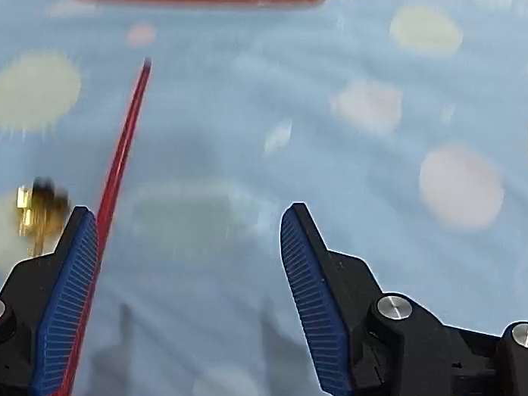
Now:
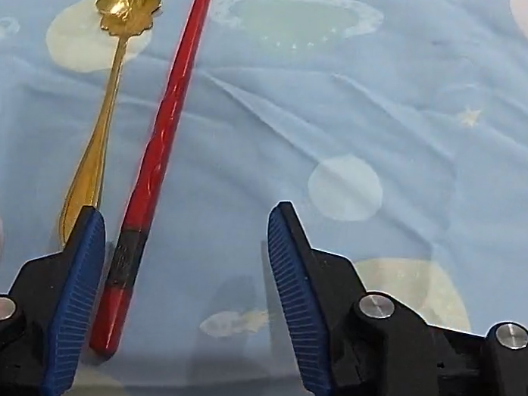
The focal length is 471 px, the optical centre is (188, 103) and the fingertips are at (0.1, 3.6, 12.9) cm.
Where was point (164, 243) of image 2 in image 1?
out of view
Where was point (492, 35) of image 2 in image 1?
[396, 216]
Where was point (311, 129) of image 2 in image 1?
[199, 338]
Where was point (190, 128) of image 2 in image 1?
[94, 338]
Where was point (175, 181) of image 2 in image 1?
[83, 386]
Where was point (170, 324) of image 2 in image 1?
out of view
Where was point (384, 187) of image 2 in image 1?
[260, 393]
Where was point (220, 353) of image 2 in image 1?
out of view
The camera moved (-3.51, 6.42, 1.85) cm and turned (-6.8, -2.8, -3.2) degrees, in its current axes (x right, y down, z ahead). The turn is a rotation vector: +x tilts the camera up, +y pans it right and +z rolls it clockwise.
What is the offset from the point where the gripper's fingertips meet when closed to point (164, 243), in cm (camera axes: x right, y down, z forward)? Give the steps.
Match in image 1: out of view, so can't triangulate
Estimated depth ≈ 14.2 cm
Right of the camera ≈ -0.7 cm
Down from the camera ≈ 4.4 cm
Offset = (right, down, depth) - fingertips = (-0.7, 4.4, 14.2) - (0.1, 3.6, 12.9) = (-0.8, 0.8, 1.3) cm
Would the fingertips close on that exact spot? maybe
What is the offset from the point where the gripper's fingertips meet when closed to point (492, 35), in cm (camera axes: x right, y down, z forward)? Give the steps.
Match in image 1: (396, 216)
Lens distortion: too large to triangulate
Estimated depth ≈ 17.7 cm
Right of the camera ≈ 13.6 cm
Down from the camera ≈ -3.0 cm
Offset = (right, down, depth) - fingertips = (13.6, -3.0, 17.7) - (0.1, 3.6, 12.9) = (13.5, -6.6, 4.8) cm
Would the fingertips close on that exact spot? no
